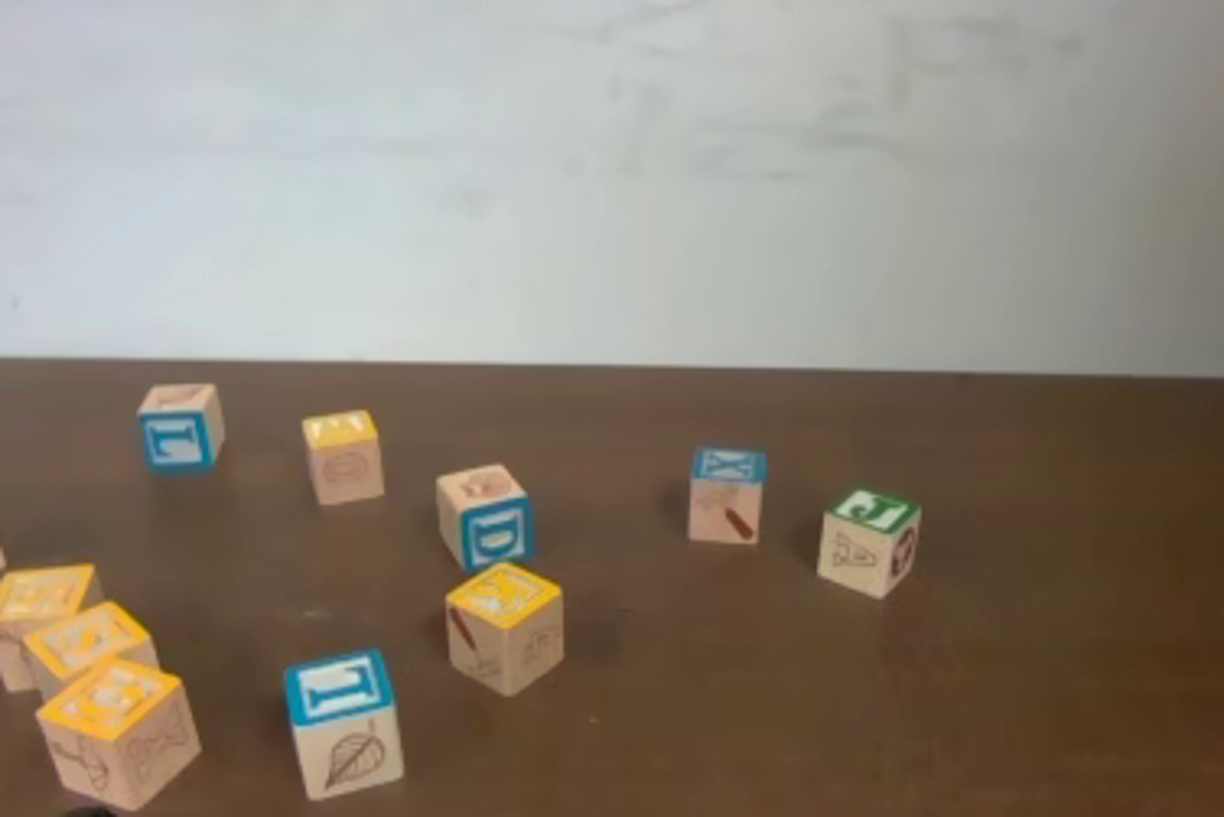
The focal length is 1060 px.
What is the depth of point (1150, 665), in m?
0.39
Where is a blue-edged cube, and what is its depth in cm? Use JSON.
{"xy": [183, 408], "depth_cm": 49.9}
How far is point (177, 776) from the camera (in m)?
0.33
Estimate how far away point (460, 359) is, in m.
0.63
